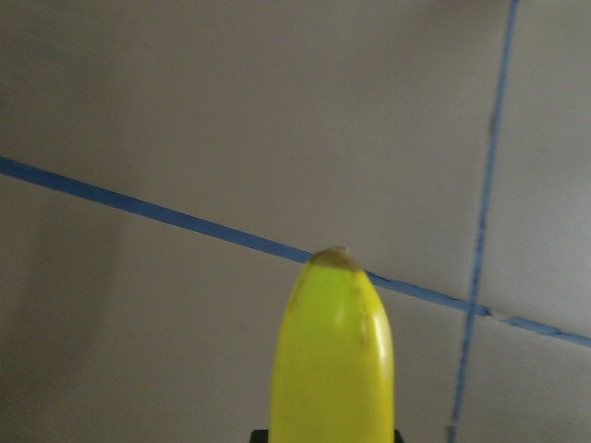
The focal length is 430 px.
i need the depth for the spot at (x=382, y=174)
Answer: 16 inches.
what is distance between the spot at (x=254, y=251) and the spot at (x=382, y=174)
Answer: 6 inches.
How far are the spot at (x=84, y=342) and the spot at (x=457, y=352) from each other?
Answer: 13 inches.
